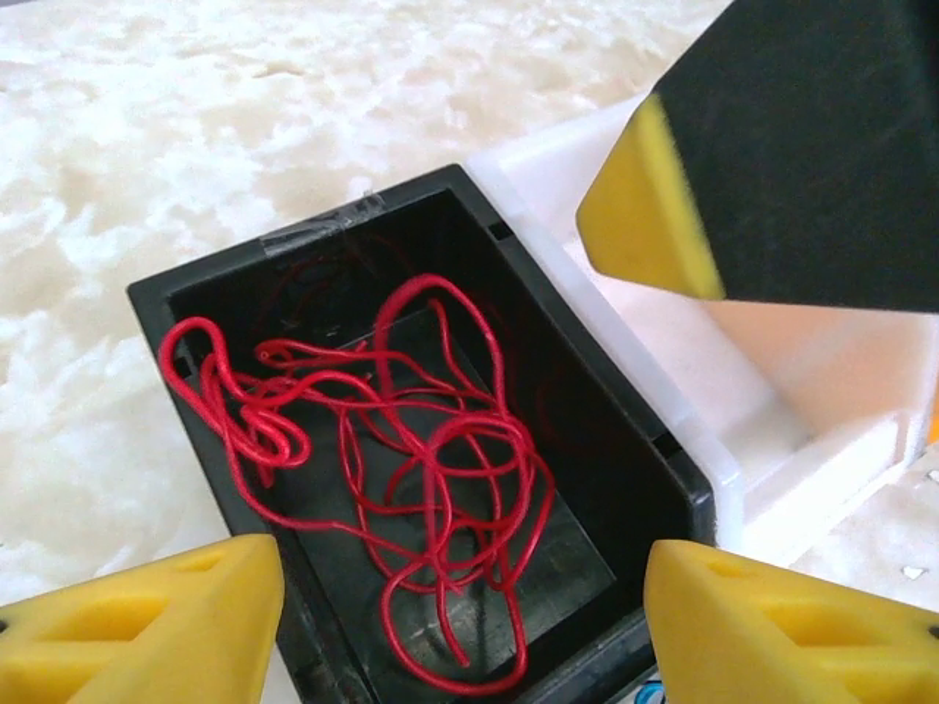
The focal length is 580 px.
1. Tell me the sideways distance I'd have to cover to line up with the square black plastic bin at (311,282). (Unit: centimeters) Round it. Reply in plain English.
To be in line with the square black plastic bin at (311,282), the fingertips should slide 5 cm to the left.
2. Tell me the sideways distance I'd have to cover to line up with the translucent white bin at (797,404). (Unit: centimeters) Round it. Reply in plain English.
To be in line with the translucent white bin at (797,404), the fingertips should slide 15 cm to the right.
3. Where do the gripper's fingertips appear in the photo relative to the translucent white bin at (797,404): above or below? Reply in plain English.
The gripper's fingertips appear below the translucent white bin at (797,404) in the photo.
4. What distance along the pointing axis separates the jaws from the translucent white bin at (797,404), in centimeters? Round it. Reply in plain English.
Looking down the gripper's axis, the fingertips are behind the translucent white bin at (797,404) by 16 cm.
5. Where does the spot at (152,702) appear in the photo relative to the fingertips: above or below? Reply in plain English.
The spot at (152,702) appears below the fingertips in the photo.
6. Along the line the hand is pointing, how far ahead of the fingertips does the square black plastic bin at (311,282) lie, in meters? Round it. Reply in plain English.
For the fingertips to be even with the square black plastic bin at (311,282), the arm must advance 0.12 m.
